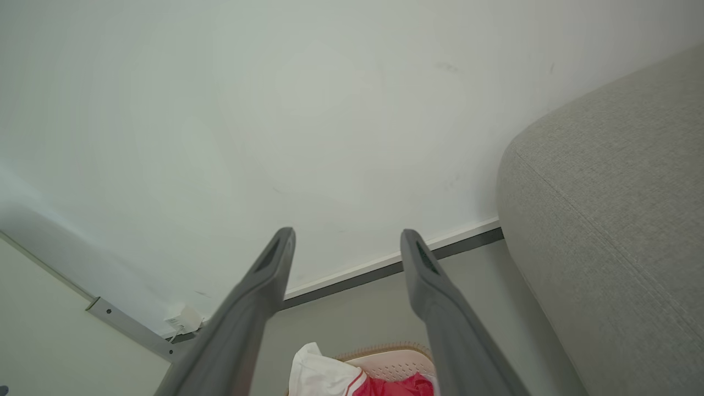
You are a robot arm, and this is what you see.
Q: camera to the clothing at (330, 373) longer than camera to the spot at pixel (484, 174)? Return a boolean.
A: false
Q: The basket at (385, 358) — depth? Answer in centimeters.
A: Looks like 46.5 centimeters.
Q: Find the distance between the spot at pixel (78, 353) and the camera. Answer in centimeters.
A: I'd estimate 66.2 centimeters.
